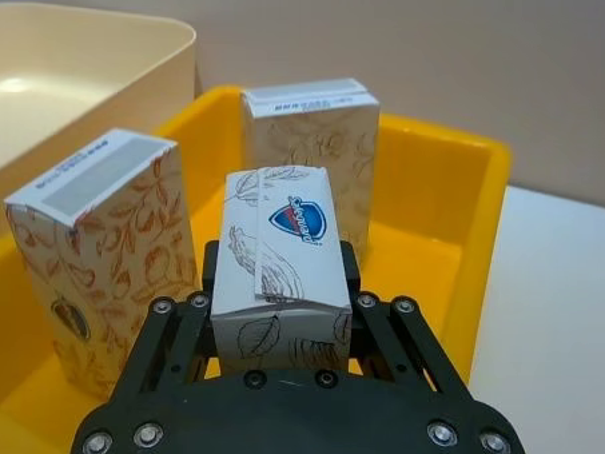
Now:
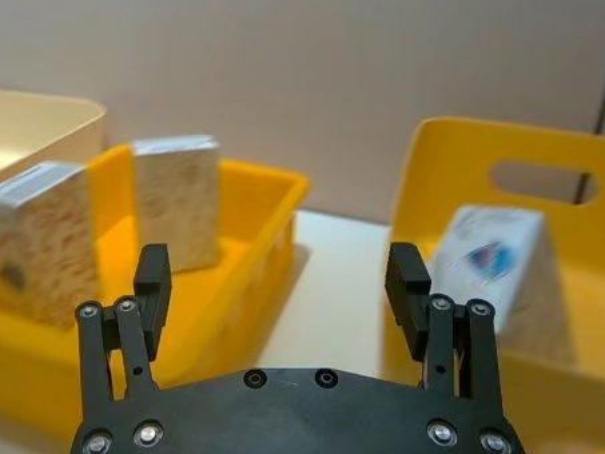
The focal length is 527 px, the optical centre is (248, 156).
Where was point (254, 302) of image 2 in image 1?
hidden
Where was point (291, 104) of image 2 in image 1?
[467, 25]
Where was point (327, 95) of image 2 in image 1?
[529, 11]
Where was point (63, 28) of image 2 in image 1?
out of view
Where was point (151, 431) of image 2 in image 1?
on the gripper
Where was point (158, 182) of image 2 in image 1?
[285, 156]
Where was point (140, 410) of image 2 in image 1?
on the gripper
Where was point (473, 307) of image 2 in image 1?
on the gripper
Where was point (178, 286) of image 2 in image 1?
hidden
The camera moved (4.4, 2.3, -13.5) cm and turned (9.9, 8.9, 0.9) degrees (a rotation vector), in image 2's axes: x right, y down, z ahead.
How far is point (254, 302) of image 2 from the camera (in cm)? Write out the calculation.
Match in image 1: hidden, so can't triangulate
Depth ≈ 33.6 cm
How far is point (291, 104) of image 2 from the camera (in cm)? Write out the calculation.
Match in image 1: (467, 25)
Lens distortion: small
With the camera's turn undone = (467, 25) rotated by (-9.9, -8.9, -0.9) degrees = (370, 120)
Shift in x = 370 − 291 = 79 px
Pixels from centre = 370 − 248 = 122 px
Depth = (focal length × move right − pixels from centre × move ahead) / shift = (527 × 4.4 − 122 × (-13.5)) / 79 = (2318.8 − (-1647)) / 79 = 3965.8 / 79 = 50.2 cm
